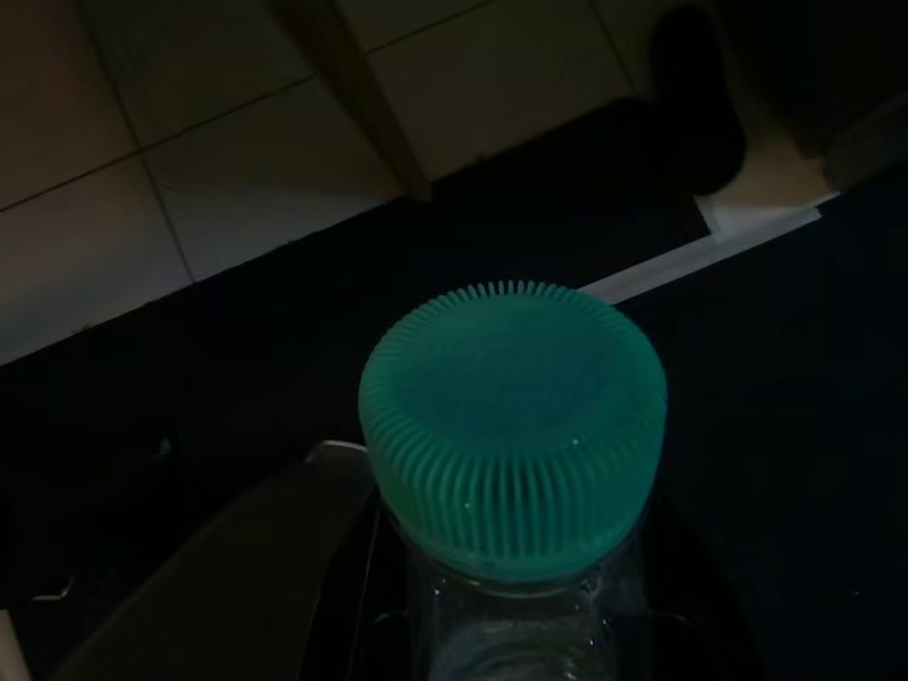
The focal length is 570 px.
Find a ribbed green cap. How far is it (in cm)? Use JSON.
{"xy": [511, 427], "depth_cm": 6.3}
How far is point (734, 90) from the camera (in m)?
0.603
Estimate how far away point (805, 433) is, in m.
0.582
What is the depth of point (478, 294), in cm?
8.2
